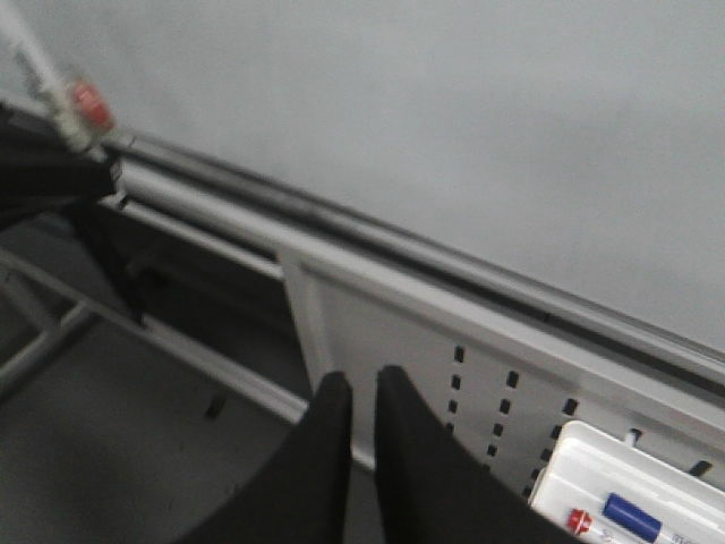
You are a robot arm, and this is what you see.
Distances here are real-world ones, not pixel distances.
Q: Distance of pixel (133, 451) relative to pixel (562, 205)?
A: 1161 millimeters
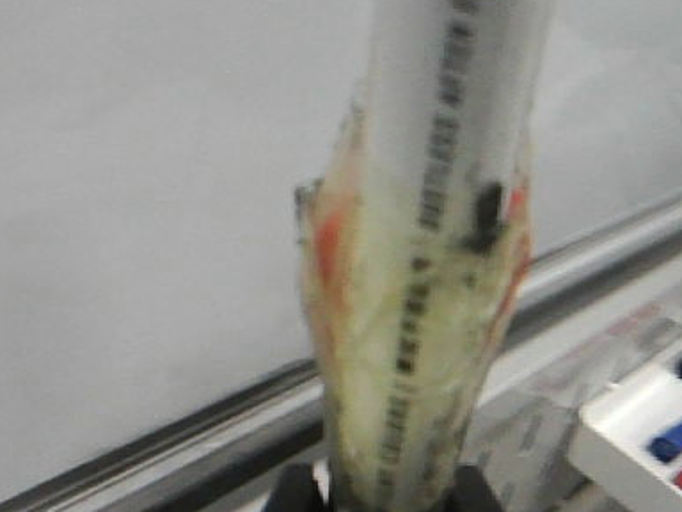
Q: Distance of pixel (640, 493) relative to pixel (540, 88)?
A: 250 millimeters
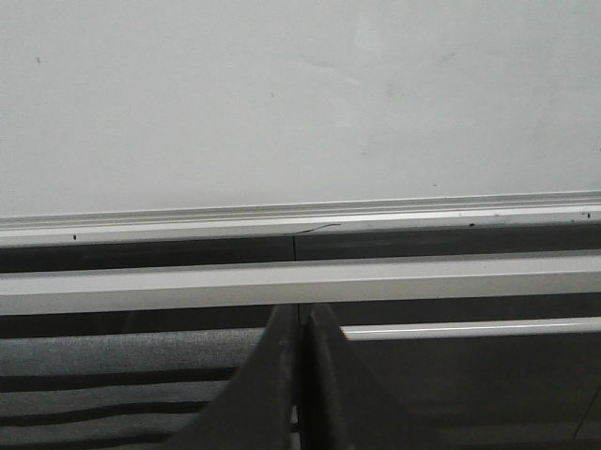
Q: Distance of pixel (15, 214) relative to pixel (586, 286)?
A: 320 millimeters
